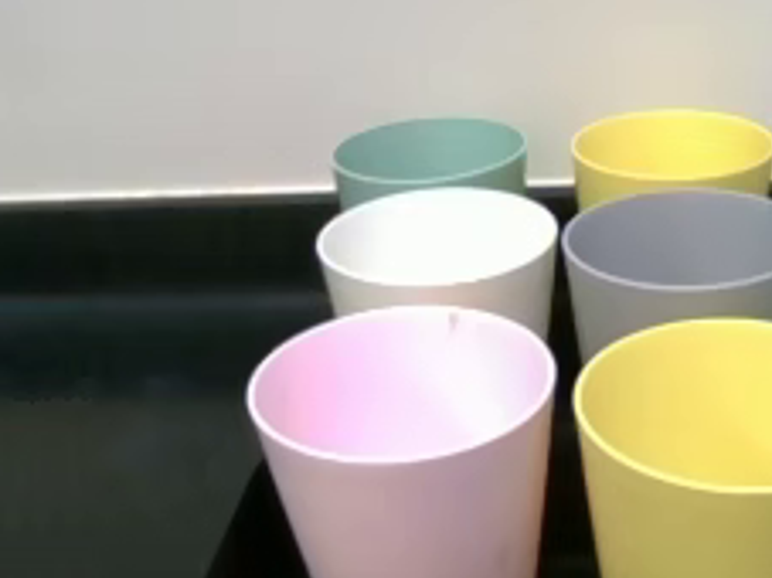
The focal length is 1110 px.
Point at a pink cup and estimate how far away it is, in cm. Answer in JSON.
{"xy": [403, 392], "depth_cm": 30.6}
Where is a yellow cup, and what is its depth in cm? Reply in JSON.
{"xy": [736, 409], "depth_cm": 29.7}
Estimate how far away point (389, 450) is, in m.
0.312
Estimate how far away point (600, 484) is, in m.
0.258
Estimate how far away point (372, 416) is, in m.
0.305
